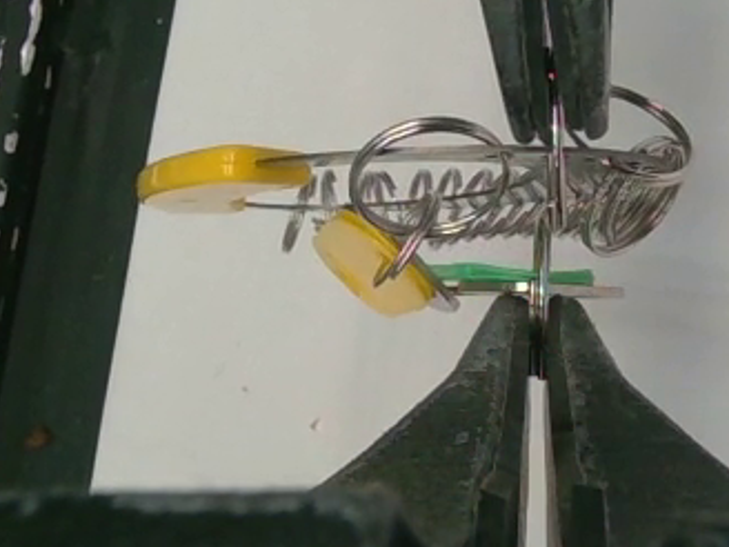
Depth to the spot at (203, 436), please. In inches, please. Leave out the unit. 13.5
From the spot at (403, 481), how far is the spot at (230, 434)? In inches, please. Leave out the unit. 10.6
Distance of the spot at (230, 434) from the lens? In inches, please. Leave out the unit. 13.6
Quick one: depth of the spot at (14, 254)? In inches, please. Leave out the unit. 13.3
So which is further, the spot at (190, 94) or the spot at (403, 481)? spot at (190, 94)
